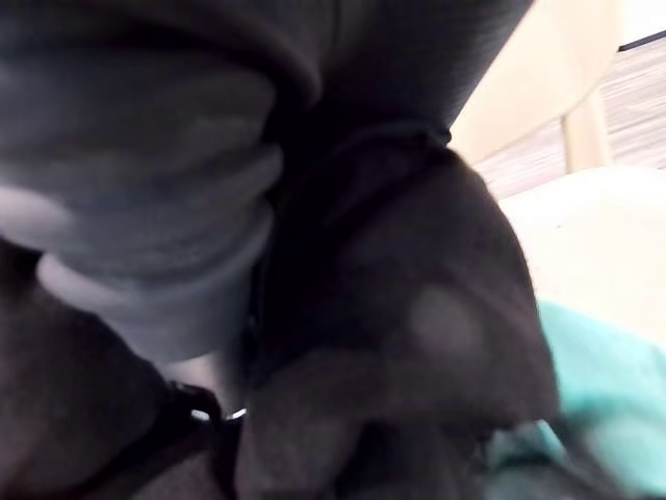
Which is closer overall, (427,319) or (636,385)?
(427,319)

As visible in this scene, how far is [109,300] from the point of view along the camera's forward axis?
53 mm

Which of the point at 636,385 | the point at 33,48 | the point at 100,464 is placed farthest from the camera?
the point at 636,385

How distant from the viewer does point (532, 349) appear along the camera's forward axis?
6.8cm

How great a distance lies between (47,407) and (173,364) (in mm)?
22

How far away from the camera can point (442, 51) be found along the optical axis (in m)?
0.060

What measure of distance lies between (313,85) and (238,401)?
2.82 inches

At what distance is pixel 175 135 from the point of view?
0.039 meters

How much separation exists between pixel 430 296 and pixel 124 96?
0.060 m

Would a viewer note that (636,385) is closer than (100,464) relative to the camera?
No

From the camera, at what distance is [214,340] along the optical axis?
0.069 m

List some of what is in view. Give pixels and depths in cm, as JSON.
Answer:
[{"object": "black clothes", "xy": [415, 314], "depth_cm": 6.4}]

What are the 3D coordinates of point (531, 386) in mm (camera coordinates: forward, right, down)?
(65, 43, 26)

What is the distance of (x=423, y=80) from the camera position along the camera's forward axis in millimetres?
66

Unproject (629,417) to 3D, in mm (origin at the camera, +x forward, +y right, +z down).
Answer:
(92, 92, 47)

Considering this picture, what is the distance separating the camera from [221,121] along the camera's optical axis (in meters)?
0.042

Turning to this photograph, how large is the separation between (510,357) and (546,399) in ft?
0.042

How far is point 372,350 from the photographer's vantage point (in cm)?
6.2
